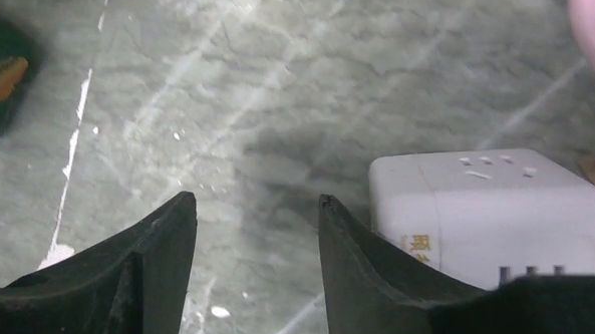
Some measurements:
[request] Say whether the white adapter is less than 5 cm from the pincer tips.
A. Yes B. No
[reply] B. No
